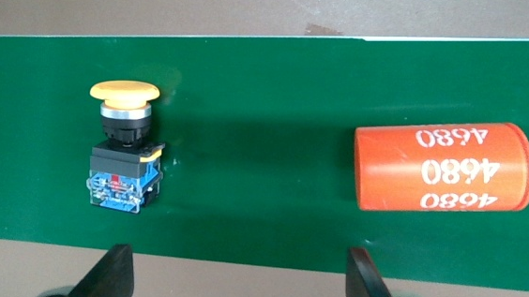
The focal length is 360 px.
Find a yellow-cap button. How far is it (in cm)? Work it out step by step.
Location: (119, 94)
Edge pixels: (90, 95), (158, 95)
Span in the image = 158 - 90 = 68 px
Actual span ~ 3.9 cm
Distance from the camera = focal length * actual span / span in the image = 360 * 3.9 / 68 = 20.6 cm
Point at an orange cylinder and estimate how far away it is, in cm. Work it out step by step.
Location: (477, 166)
Edge pixels: (445, 125), (445, 210)
Span in the image = 210 - 125 = 85 px
Actual span ~ 4.5 cm
Distance from the camera = focal length * actual span / span in the image = 360 * 4.5 / 85 = 19.1 cm
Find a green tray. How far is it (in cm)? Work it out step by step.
Location: (257, 114)
Edge pixels: (263, 265), (266, 38)
Span in the image = sqrt((266 - 263)**2 + (265 - 38)**2) = 227 px
Actual span ~ 14.6 cm
Distance from the camera = focal length * actual span / span in the image = 360 * 14.6 / 227 = 23.2 cm
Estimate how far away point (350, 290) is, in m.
0.142
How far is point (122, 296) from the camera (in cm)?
13.9
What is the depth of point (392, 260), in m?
0.225
